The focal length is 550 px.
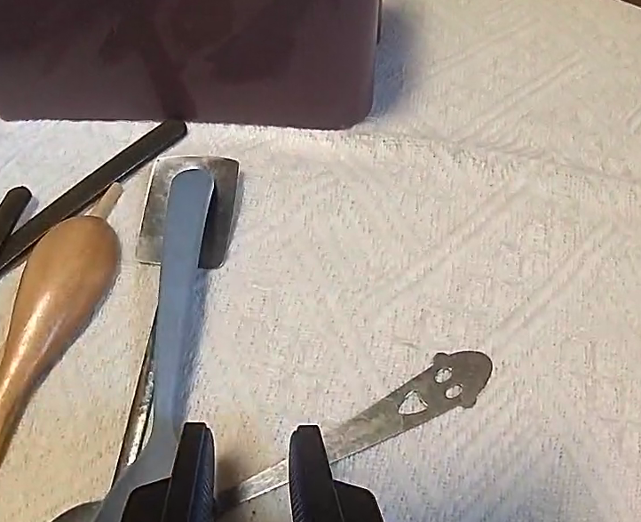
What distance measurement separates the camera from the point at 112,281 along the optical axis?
0.172 meters

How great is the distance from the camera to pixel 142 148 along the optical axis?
20.5 centimetres

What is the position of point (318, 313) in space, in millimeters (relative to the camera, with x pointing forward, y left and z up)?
(166, 1, -16)

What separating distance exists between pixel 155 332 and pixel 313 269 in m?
0.053

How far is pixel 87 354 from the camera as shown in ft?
0.520

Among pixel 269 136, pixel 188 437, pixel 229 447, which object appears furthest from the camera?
pixel 269 136

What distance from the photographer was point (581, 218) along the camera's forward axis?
18.3 centimetres

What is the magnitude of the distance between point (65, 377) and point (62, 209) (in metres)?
0.069

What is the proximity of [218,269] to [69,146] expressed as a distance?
0.316ft

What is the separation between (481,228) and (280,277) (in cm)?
7.0

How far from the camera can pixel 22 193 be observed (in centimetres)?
19.1

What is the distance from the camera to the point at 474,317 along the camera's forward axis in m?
0.163

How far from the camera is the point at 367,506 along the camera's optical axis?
0.089 metres

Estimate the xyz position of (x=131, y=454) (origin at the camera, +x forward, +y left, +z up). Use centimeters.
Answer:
(14.1, 5.2, -5.5)

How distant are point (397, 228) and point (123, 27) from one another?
120 millimetres

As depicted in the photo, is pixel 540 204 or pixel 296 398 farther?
pixel 540 204

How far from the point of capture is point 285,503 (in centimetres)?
13.4

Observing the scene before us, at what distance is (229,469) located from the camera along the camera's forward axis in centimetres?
13.9

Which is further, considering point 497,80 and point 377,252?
point 497,80

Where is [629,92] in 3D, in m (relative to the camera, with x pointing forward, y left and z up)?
(0.224, -0.150, 0.081)

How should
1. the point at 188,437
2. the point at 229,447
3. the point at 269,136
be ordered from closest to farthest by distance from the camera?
the point at 188,437
the point at 229,447
the point at 269,136

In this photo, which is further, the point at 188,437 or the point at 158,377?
the point at 158,377
